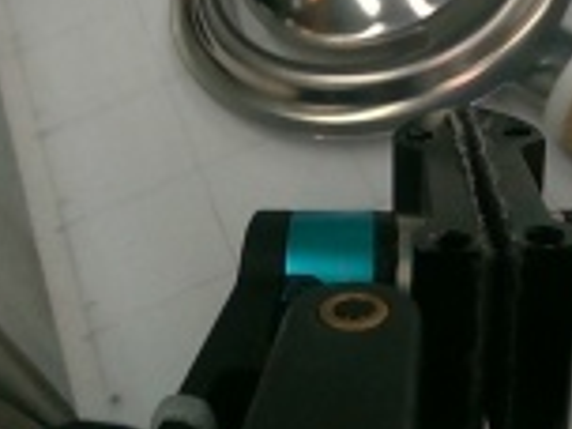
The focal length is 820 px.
Q: Work out how far the surface at (506, 355) is from the camera's viewpoint. A rough figure will do.
A: 8 cm
Q: depth of the surface at (144, 205)
A rough figure will do.
A: 13 cm
Q: What's the depth to the surface at (28, 39)? A rough figure will do.
A: 16 cm
Q: How far apart are the surface at (442, 423) and the surface at (506, 355) in real space, point to point? A rough figure will do.
A: 1 cm
Q: From this vantage point, how far off is the surface at (434, 344)? A rough figure will do.
A: 8 cm
Q: Is the surface at (182, 351) farther from the camera than the surface at (329, 397), or is it the other way around?
A: the surface at (182, 351)
Q: please estimate depth for the surface at (442, 423)
A rough figure will do.
A: 8 cm
